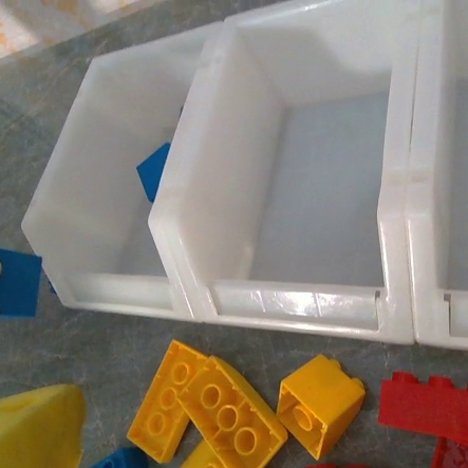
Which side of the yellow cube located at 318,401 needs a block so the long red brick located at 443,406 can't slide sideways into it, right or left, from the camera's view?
right
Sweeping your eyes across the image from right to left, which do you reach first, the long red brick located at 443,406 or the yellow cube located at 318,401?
the long red brick
